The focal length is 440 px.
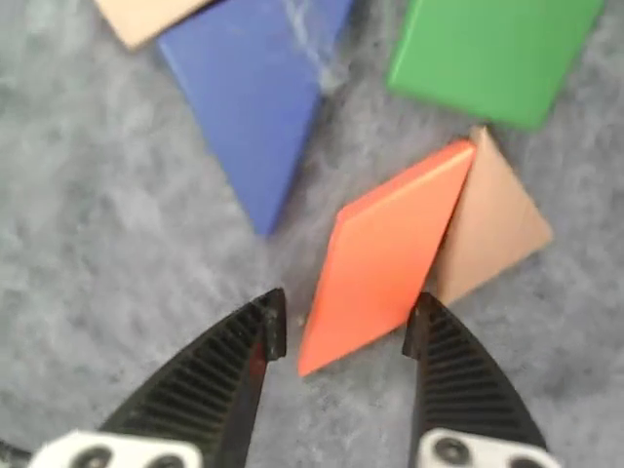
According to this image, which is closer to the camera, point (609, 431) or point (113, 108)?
point (113, 108)

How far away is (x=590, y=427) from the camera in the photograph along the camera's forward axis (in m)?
0.154

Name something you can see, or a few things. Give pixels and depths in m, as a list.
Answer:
- tan triangle (494,229): 0.113 m
- orange parallelogram (388,252): 0.114 m
- blue triangle (255,94): 0.098 m

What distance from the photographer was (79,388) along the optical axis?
0.140 m

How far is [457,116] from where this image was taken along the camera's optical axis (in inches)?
4.23

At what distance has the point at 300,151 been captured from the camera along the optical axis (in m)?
0.105

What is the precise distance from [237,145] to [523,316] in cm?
9.8

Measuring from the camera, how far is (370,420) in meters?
0.149

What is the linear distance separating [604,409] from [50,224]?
18.3 cm

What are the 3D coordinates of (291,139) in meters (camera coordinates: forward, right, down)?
(0.102, -0.004, -0.021)

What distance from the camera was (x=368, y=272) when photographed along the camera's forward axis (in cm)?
11.6

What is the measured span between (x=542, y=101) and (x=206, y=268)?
93mm

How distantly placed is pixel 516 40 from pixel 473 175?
0.099 ft

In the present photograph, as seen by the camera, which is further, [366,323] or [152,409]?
[366,323]

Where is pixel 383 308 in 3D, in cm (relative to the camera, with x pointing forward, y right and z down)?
(12.2, 2.1, 2.2)

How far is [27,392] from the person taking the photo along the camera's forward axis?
0.462ft

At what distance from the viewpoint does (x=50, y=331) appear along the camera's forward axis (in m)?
0.131

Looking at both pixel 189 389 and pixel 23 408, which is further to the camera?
pixel 23 408
